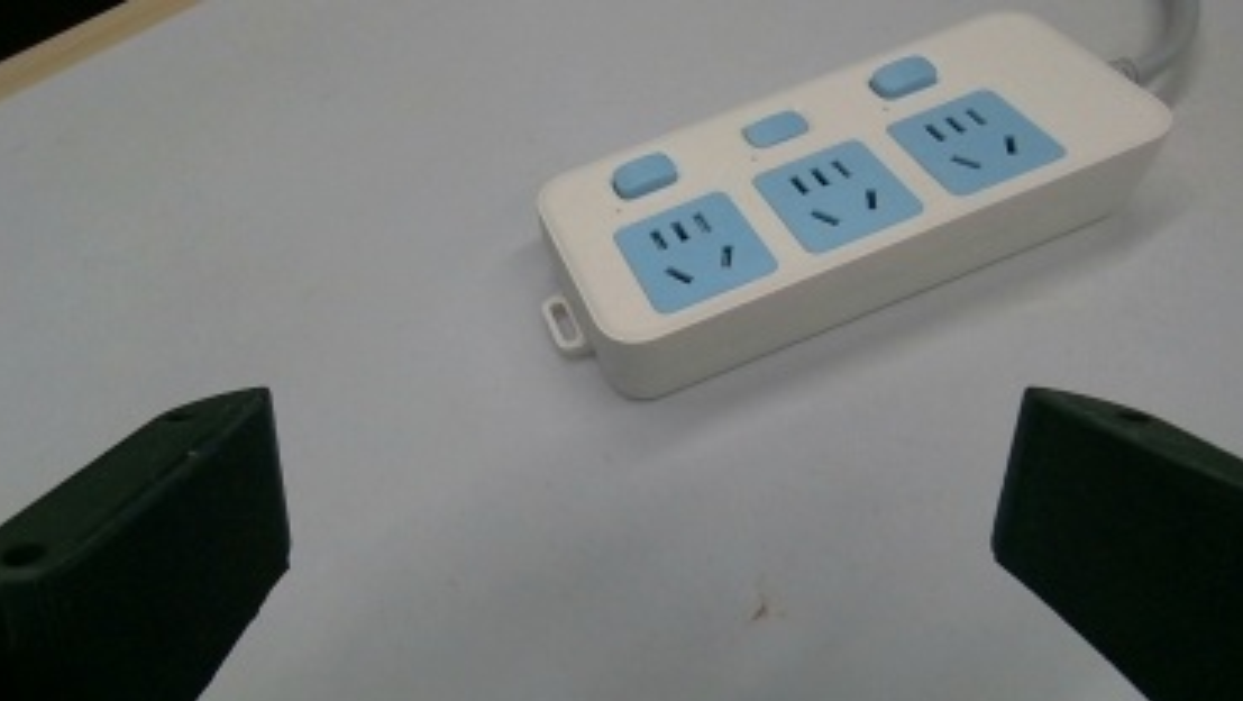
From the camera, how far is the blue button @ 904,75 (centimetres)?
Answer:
About 21.6 centimetres.
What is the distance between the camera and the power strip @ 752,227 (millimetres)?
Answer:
The power strip @ 752,227 sits about 196 millimetres away.
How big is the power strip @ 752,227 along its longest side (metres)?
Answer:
around 0.175 metres
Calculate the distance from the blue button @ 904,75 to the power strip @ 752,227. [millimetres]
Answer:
That's roughly 73 millimetres.
